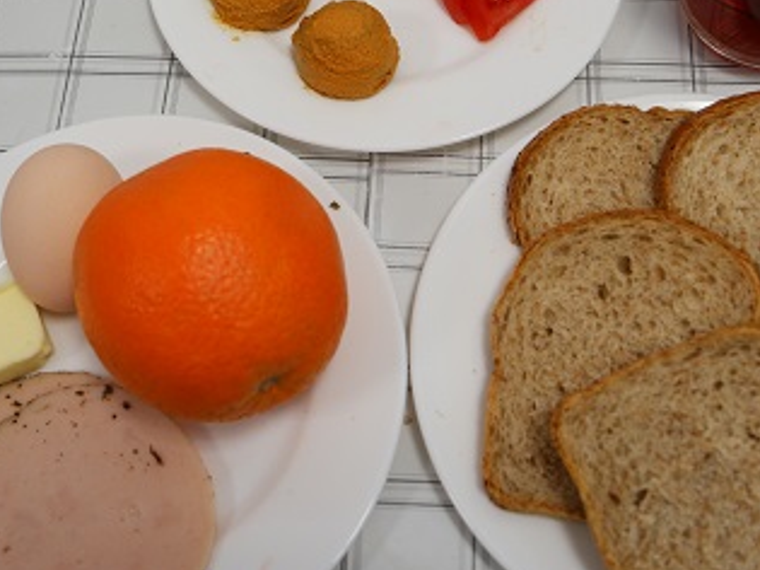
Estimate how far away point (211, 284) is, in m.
0.290
